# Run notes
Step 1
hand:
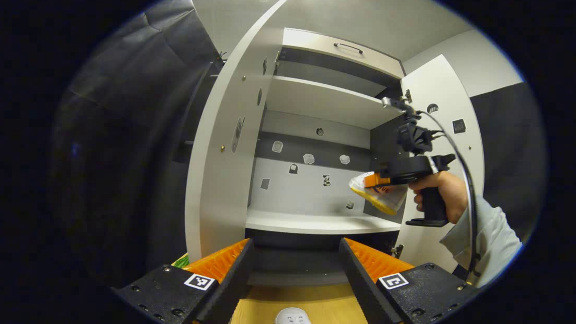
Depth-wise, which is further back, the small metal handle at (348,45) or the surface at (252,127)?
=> That would be the small metal handle at (348,45).
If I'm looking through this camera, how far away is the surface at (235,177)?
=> Its depth is about 220 mm.
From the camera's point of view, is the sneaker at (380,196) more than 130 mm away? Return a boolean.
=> True
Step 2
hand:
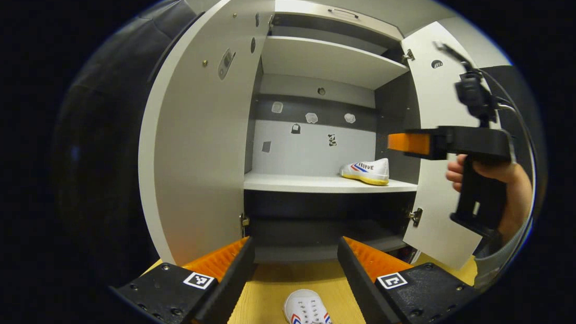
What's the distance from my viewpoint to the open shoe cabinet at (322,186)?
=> I'd estimate 331 mm.
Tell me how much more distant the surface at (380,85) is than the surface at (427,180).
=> Looks like 226 mm.
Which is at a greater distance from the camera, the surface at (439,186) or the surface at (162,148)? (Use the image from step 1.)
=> The surface at (162,148) is further away.
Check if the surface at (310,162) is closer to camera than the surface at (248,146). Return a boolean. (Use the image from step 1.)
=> False
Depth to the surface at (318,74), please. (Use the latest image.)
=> Looks like 556 mm.
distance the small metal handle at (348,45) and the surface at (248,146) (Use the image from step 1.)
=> It's about 555 mm.
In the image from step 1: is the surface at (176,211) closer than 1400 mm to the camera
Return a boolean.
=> True
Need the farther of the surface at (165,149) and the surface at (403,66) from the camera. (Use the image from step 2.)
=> It's the surface at (403,66).
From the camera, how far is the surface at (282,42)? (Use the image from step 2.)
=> 367 mm.
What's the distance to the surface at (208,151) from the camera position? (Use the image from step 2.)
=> It's about 149 mm away.
